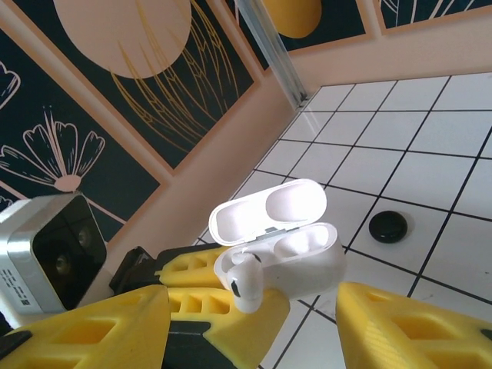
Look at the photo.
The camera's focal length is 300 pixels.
Determine the axial distance between the fingertips and the earbud at <244, 276>. (Unit: inches) Leave out the unit. Answer: 1.0
The distance from the gripper fingertips to the charging case at <270, 223> is what in inches? Leave out the unit. Answer: 2.2
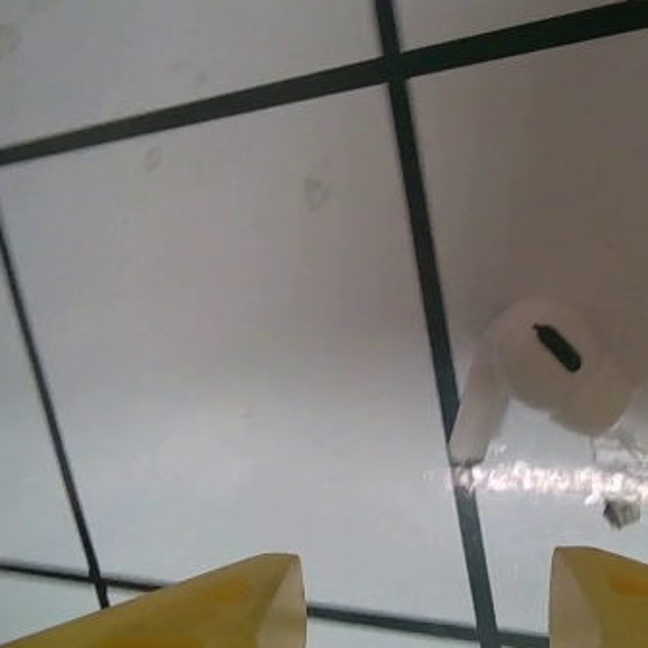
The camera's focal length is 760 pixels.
Determine the axial distance between the fingertips and the white earbud at <540, 357>. (Unit: inches) Leave out the unit. Answer: 1.4
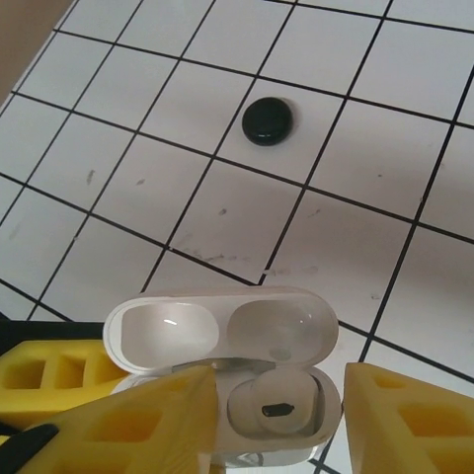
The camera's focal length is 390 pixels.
Determine the axial distance between the fingertips and the white rounded charging case at <254, 331>. (Unit: inches) Leave out the unit. Answer: 0.6
